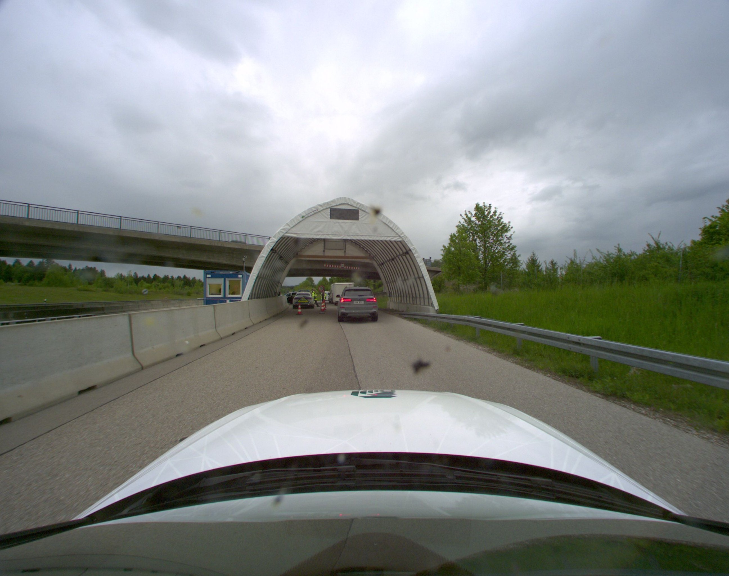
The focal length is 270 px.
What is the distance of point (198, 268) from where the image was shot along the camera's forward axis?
121 ft

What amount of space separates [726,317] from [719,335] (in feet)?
2.17

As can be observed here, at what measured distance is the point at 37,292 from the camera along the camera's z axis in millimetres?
57930

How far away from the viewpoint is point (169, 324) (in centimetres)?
667

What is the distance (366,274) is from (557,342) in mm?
42548

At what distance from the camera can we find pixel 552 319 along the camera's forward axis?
7.99 meters

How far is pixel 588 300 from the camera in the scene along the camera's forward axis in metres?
8.55

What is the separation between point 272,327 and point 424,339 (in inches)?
265

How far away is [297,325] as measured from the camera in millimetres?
11977

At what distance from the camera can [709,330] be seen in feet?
16.1

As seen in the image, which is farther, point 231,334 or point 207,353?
point 231,334

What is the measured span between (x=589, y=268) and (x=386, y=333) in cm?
1258

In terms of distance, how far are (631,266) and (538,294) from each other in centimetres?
631

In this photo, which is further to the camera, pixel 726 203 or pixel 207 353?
pixel 726 203

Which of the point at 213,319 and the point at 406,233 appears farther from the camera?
the point at 406,233

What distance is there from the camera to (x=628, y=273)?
500 inches

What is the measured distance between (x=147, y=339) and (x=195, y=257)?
26.0m

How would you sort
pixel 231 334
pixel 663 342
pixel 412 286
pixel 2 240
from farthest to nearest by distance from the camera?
pixel 2 240
pixel 412 286
pixel 231 334
pixel 663 342

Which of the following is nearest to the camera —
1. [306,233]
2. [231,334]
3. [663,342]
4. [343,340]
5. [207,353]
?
[663,342]

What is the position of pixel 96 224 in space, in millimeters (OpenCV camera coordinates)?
(-22420, -5043, 22414)

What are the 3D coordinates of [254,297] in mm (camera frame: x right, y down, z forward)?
(-6810, 671, 16218)

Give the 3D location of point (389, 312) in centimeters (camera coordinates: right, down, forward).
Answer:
(142, 186, 1996)

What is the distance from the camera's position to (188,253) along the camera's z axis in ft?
90.7
